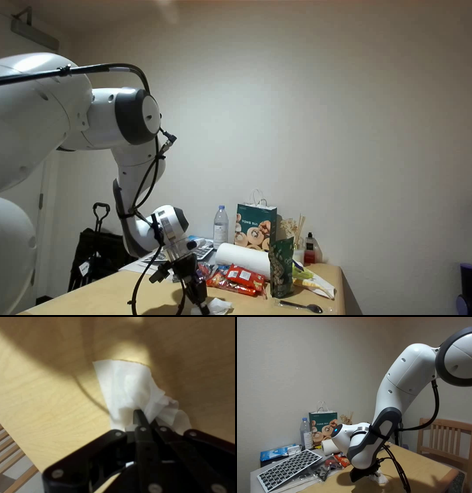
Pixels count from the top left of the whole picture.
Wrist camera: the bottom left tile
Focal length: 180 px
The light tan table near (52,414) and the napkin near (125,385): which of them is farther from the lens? The light tan table
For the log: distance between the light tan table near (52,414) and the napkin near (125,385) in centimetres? About 16.3 cm
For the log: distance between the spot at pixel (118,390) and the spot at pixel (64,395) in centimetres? About 9.6 cm
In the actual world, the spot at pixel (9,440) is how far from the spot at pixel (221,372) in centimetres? About 113.4 cm
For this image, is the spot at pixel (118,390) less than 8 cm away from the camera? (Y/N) N
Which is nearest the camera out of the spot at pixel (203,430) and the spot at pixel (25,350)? The spot at pixel (203,430)
